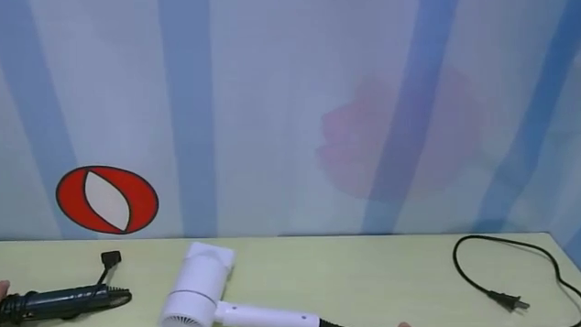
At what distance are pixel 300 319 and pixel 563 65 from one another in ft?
1.587

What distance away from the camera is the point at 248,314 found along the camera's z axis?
564 mm

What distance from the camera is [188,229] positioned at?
727 millimetres

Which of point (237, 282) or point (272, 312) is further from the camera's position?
point (237, 282)

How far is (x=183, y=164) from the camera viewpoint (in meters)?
0.652

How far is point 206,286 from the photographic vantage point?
0.582m

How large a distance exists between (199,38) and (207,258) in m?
0.300

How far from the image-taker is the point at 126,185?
0.661 m

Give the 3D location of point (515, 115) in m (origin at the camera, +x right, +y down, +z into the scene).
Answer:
(0.301, -0.068, 0.666)

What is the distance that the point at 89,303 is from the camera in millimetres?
575

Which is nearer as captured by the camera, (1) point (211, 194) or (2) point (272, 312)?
(2) point (272, 312)

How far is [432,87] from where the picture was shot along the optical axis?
0.621m

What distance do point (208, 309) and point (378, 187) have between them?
1.065 ft

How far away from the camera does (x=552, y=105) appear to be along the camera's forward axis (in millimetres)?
660

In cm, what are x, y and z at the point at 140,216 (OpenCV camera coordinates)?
(-22.4, 8.7, 69.4)

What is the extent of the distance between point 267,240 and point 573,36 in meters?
0.501

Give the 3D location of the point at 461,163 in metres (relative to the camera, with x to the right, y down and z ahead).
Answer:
(0.250, 0.003, 0.714)

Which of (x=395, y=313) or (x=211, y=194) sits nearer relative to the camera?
(x=395, y=313)

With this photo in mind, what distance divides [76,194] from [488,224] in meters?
0.656

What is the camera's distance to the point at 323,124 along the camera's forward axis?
0.642 m

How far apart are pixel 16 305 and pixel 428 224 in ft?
2.031
